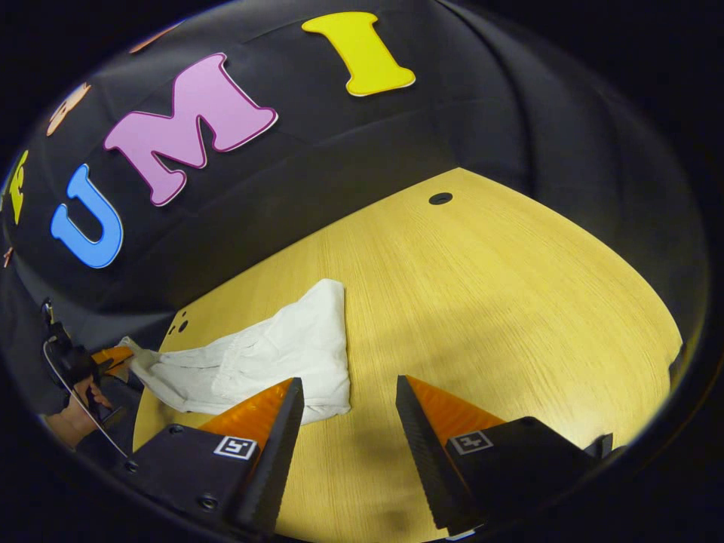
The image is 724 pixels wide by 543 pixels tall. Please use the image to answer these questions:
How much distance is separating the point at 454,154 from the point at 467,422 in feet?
2.299

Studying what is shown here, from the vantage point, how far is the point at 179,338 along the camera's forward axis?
0.580 meters

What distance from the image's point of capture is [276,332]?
0.366 metres

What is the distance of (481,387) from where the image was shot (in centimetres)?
19.6

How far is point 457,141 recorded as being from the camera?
1.774 feet

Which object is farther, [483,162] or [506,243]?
[483,162]

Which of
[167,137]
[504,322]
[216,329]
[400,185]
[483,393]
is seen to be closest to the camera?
[483,393]

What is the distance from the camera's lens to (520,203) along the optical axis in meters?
0.380

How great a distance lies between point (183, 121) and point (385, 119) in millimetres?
451

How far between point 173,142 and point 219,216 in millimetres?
252

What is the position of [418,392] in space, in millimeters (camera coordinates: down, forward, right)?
(76, 118, 33)

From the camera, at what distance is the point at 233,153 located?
41.3cm

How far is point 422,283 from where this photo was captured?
34.9cm

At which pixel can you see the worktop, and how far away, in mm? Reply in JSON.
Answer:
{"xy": [502, 302], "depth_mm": 261}

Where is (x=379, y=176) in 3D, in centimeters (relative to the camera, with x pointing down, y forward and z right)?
(-27.5, 57.7, 4.9)

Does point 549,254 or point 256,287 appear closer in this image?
point 549,254

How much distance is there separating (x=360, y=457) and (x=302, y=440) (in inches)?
3.22

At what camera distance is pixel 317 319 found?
1.142 feet
